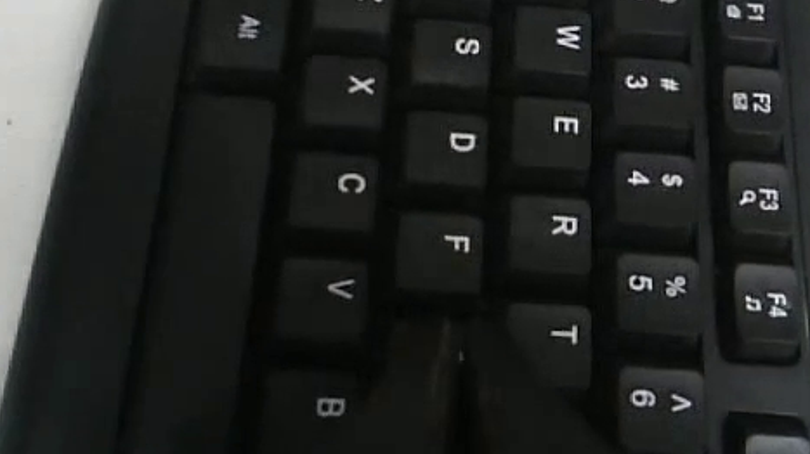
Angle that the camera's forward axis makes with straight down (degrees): 16
